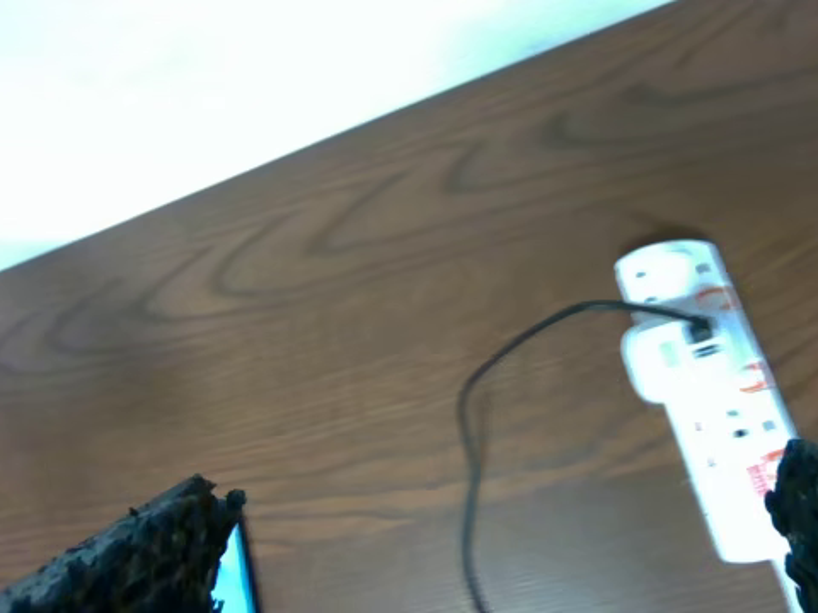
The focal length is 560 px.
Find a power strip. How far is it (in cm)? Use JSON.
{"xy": [706, 377], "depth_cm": 32.8}
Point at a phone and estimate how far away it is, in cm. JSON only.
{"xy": [236, 586], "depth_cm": 42.7}
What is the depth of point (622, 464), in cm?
38.1
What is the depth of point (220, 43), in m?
0.401
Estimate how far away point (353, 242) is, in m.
0.488
